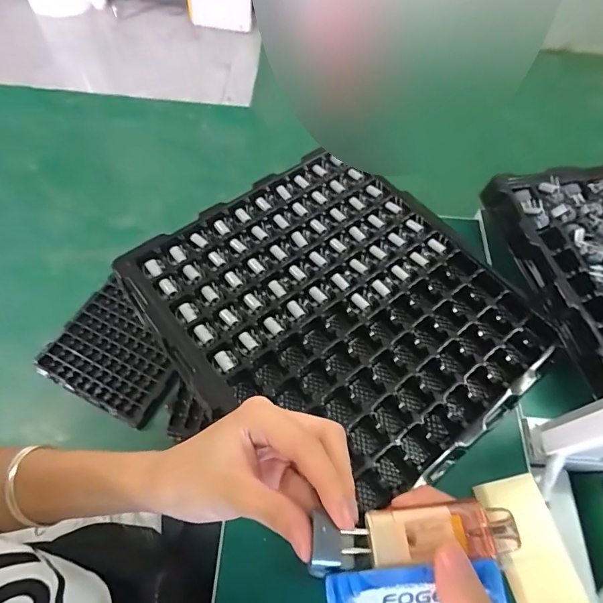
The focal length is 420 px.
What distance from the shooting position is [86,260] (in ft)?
4.595

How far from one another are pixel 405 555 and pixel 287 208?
422 millimetres

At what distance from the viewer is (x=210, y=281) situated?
1.571 ft

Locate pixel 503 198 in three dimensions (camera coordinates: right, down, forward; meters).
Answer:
(0.249, -0.127, 0.514)

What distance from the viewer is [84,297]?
1.311 meters

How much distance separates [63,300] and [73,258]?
6.42 inches

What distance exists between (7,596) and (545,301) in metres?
0.517

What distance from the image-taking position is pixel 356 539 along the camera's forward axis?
0.642ft

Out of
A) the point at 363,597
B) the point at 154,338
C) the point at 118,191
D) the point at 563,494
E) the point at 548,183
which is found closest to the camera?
the point at 363,597

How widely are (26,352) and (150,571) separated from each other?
1099 millimetres

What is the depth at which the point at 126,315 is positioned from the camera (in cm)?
129.4

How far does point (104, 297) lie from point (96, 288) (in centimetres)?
4.5

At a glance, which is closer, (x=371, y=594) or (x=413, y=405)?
(x=371, y=594)

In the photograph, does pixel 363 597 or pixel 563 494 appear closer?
pixel 363 597

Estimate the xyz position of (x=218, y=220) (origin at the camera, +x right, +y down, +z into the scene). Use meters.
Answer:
(-0.104, -0.101, 0.522)

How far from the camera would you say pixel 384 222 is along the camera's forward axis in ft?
1.757

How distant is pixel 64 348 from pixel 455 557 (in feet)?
4.208

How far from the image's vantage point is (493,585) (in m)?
0.182

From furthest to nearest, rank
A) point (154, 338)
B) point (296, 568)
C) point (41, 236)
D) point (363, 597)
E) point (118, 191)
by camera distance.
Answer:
point (118, 191)
point (41, 236)
point (154, 338)
point (296, 568)
point (363, 597)

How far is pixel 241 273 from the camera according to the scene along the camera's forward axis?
1.600 feet

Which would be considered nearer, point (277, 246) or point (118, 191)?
point (277, 246)

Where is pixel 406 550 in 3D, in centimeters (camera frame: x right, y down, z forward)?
(4.8, 11.4, 19.1)

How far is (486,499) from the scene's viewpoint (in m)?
0.382
